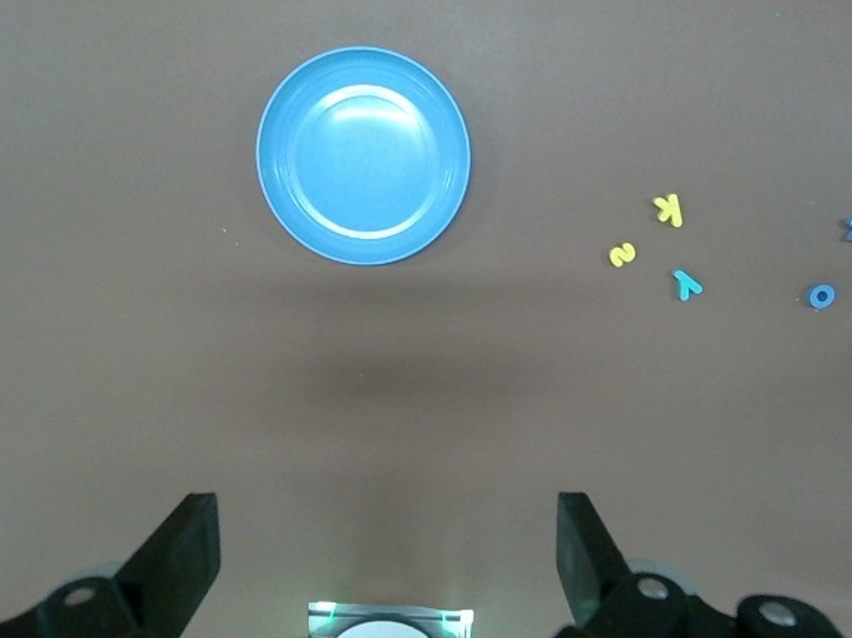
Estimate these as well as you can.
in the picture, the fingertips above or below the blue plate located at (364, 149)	below
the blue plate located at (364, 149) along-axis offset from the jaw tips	40.0 cm
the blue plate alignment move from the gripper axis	left: 4.9 cm / up: 16.1 cm
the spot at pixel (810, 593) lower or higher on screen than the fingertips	lower
